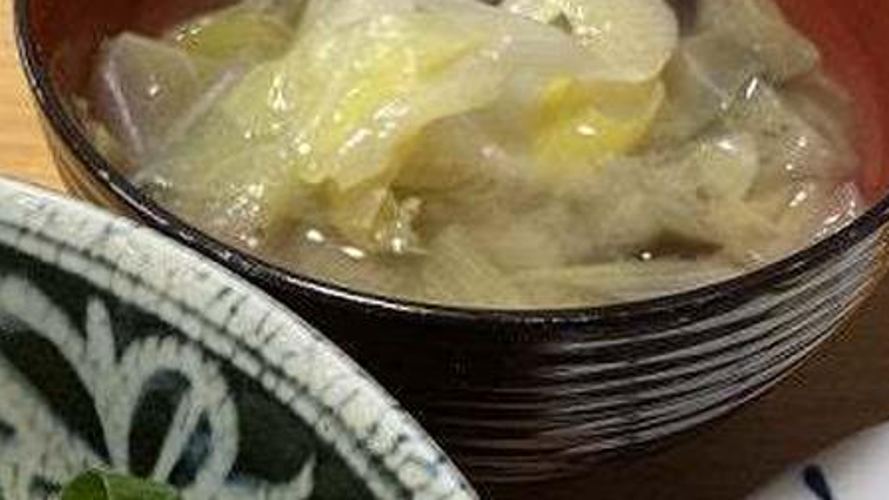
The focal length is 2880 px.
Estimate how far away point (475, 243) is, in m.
0.34
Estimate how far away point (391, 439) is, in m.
0.25
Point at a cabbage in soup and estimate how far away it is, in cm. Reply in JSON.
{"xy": [487, 118], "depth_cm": 34.2}
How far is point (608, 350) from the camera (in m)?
0.30
